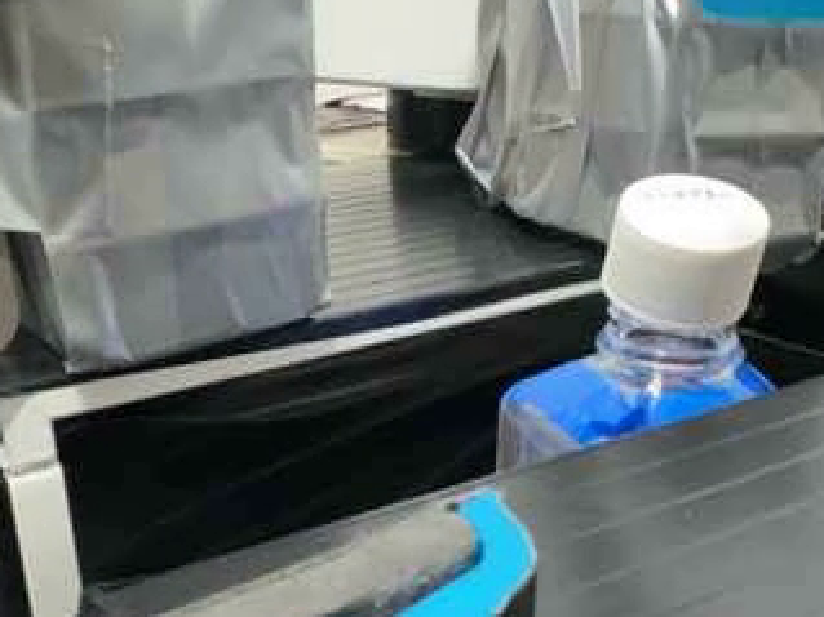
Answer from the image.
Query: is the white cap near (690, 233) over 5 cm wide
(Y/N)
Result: N
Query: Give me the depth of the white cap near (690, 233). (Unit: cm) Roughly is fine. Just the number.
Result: 28
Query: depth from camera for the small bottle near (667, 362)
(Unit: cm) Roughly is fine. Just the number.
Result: 30
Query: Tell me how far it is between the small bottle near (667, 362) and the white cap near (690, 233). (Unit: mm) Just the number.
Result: 39
